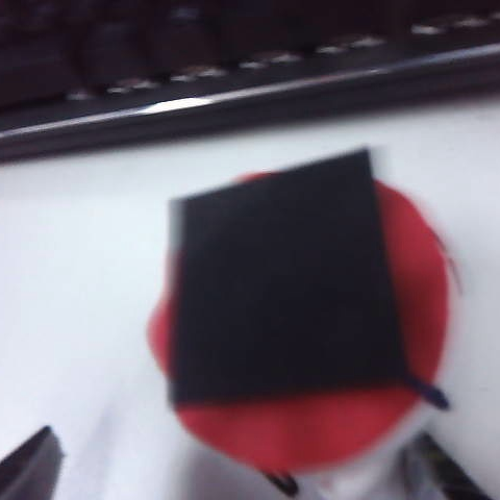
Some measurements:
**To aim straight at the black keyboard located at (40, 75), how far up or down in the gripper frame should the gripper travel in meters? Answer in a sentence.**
Measured in the wrist cam image, the black keyboard located at (40, 75)'s vertical distance from the end effector's aim line is 0.048 m up.

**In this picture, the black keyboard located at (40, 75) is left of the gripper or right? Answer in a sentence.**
Aligning the TCP with the black keyboard located at (40, 75) requires a shift to the left.

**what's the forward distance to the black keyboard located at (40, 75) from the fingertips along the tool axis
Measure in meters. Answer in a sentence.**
In the gripper's forward direction, the gap from the tips to the black keyboard located at (40, 75) measures 0.103 m.

